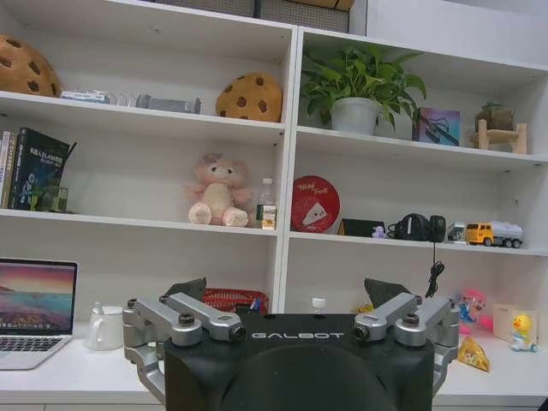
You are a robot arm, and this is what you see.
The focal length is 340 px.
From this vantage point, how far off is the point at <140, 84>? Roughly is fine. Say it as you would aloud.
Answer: One hundred twenty-six centimetres.
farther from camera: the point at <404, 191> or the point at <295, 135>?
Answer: The point at <404, 191>.
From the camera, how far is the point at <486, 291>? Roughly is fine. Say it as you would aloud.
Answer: One hundred forty-one centimetres.
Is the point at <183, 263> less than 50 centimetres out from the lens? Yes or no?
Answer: No.
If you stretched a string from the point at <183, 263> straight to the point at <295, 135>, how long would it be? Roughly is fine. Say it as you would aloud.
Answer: Sixty-two centimetres.
